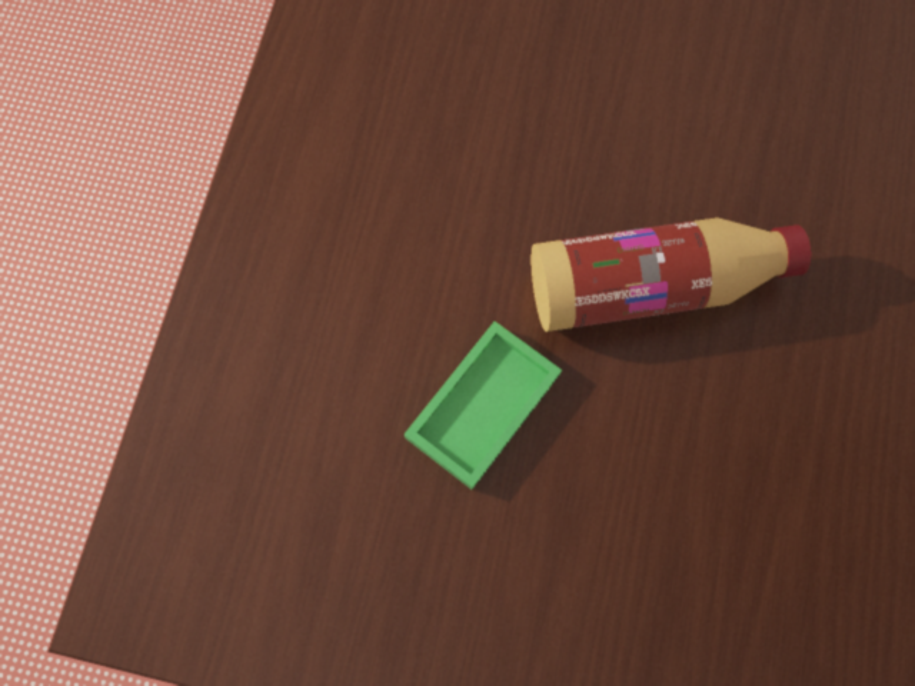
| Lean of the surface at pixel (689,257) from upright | 81 deg |
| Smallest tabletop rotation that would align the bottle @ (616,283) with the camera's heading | 80 deg |
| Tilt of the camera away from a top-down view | 16 deg |
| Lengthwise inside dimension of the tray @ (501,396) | 7.6 centimetres |
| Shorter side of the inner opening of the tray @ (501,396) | 3.9 centimetres |
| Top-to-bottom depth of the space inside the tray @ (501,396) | 0.8 centimetres |
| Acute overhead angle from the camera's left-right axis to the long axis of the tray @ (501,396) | 52 deg |
